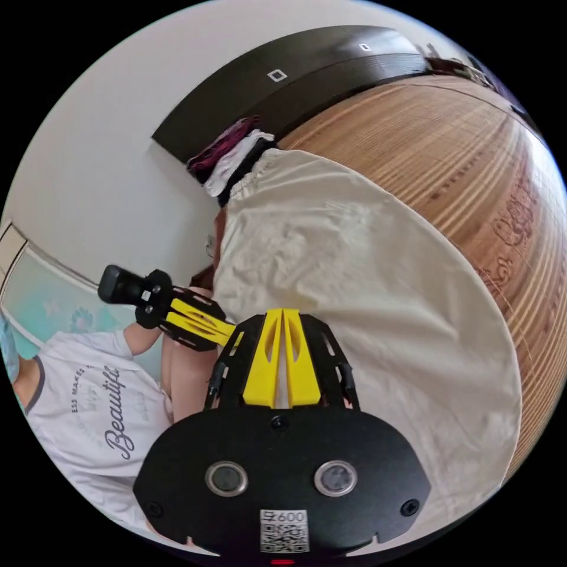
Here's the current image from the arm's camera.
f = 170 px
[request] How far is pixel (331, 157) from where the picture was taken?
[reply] The depth is 55.1 cm.
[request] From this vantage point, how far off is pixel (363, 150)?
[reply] Looks like 46.1 cm.
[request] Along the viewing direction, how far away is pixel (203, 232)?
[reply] It's about 211.6 cm away.
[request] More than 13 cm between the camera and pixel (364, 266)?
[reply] yes
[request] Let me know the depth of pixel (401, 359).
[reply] Its depth is about 20.5 cm.
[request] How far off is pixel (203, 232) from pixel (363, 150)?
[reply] Roughly 218.5 cm in a straight line.
